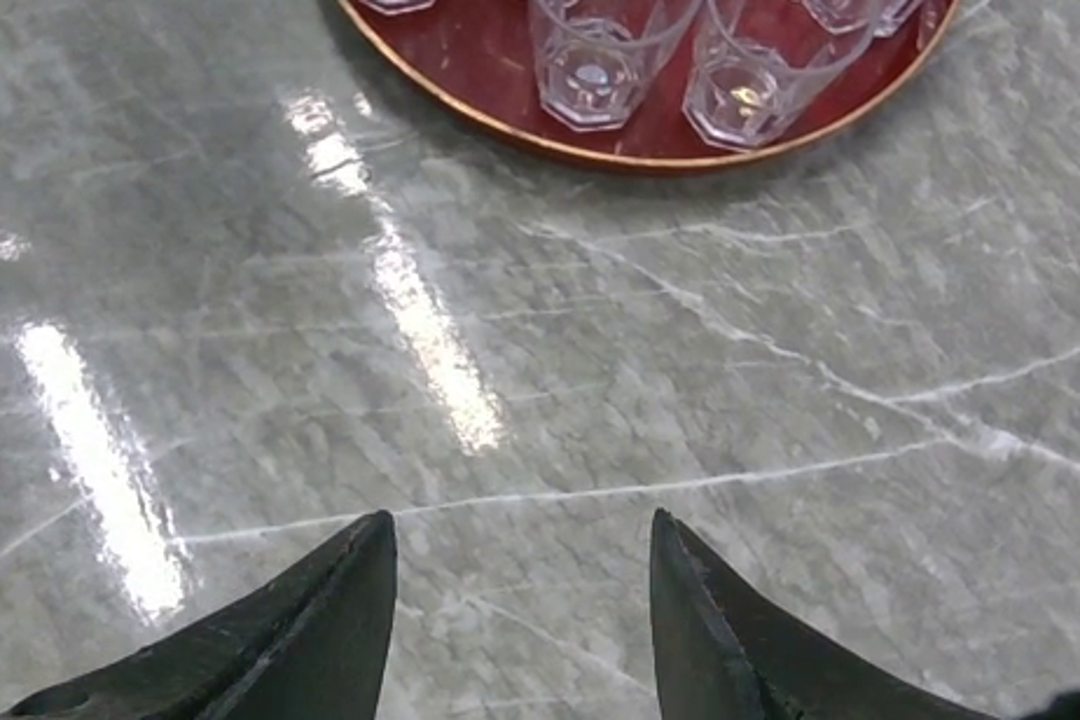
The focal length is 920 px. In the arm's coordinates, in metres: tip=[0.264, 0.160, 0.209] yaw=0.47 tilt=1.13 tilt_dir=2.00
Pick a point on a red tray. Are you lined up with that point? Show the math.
Red tray: at (468, 50)
Where the gripper would land if it went straight down: (490, 606)
Offset right in the image: about -0.015 m
Offset up in the image: about 0.231 m
Image right, in the arm's axes = (cos(yaw), sin(yaw)) = (cos(0.47), sin(0.47)) = (0.892, 0.453)
Image up, in the arm's axes = (-sin(yaw), cos(yaw)) = (-0.453, 0.892)
Move = offset right * image right + offset up * image up = -0.015 * (0.892, 0.453) + 0.231 * (-0.453, 0.892) = (-0.118, 0.199) m
Target = tip + move = (0.264, 0.160) + (-0.118, 0.199) = (0.146, 0.359) m
Length of the move = sqrt((-0.118)^2 + 0.199^2) = 0.231 m
Lined up (within 0.02 m)? 0.231 >= 0.02, so no
